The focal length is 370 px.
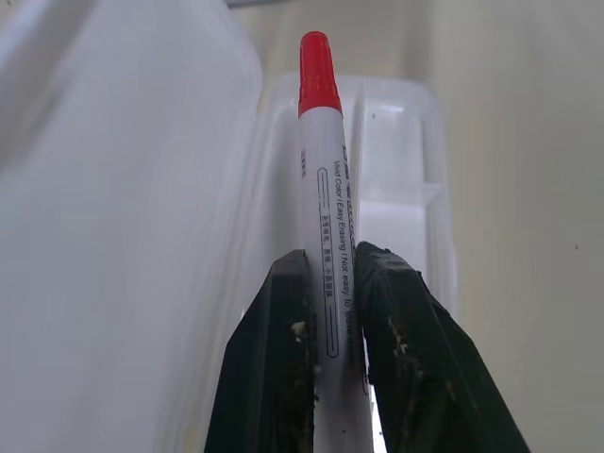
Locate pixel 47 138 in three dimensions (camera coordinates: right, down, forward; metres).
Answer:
(-0.062, -0.022, 0.090)

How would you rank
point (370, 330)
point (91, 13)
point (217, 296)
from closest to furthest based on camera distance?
point (370, 330) < point (91, 13) < point (217, 296)

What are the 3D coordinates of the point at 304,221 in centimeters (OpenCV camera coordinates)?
(0.1, -0.2, 9.8)

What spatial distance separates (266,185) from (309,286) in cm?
9.4

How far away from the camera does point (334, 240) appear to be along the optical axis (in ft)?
0.298

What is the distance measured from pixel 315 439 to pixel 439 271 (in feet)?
0.318

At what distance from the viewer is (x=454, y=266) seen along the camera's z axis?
155 millimetres

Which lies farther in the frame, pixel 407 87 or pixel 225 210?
pixel 407 87

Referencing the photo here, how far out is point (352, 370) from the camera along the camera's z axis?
0.079 m

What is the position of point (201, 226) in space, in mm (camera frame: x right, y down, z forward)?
(-39, -1, 144)

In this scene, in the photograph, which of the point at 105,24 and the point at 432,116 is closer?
the point at 105,24

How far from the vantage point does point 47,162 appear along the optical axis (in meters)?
0.090

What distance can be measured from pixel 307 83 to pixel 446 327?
0.082 m

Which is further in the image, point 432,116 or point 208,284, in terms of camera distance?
point 432,116

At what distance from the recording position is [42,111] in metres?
0.090

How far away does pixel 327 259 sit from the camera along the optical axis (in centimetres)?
8.9

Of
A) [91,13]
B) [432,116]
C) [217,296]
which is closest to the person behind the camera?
[91,13]

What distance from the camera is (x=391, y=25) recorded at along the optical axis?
221 mm

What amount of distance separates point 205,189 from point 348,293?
0.085 m

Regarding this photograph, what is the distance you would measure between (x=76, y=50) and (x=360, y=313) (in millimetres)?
101

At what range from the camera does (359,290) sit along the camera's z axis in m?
0.083

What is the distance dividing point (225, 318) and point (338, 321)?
0.244 ft

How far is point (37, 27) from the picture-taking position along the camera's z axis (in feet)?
0.293
